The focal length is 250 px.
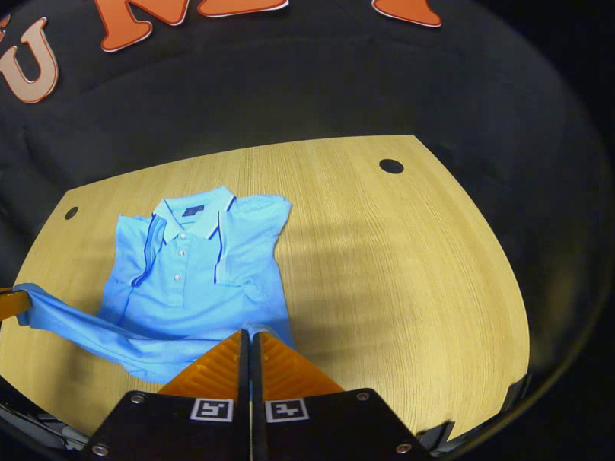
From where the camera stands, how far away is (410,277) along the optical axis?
1.017 feet

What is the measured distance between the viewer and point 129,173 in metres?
0.527

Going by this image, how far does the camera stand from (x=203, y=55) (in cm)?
31.4

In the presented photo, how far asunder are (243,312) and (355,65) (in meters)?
0.532

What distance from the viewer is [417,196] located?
413mm

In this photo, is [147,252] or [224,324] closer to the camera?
[224,324]

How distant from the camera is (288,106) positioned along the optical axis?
45.9 centimetres

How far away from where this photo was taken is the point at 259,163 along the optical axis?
500 millimetres

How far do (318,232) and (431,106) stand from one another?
18.38 inches

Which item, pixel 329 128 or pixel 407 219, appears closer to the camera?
pixel 407 219

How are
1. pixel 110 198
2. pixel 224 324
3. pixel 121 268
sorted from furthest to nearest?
pixel 110 198 → pixel 121 268 → pixel 224 324

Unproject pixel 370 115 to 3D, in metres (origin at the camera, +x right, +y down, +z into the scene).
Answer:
(0.162, -0.296, 0.499)

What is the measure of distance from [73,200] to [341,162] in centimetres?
76.4

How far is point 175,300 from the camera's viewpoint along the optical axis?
0.287 metres

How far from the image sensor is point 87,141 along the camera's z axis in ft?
1.287

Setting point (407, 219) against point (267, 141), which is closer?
point (407, 219)

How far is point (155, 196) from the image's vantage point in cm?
45.0

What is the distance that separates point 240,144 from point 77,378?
645 millimetres

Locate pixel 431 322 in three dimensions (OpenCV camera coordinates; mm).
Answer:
(167, 128, 264)

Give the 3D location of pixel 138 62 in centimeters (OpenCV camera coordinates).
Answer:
(-29.7, -38.5, 27.9)

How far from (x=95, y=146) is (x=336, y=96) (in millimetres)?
615

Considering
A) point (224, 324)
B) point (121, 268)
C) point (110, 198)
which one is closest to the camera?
point (224, 324)

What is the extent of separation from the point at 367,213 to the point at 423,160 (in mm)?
243
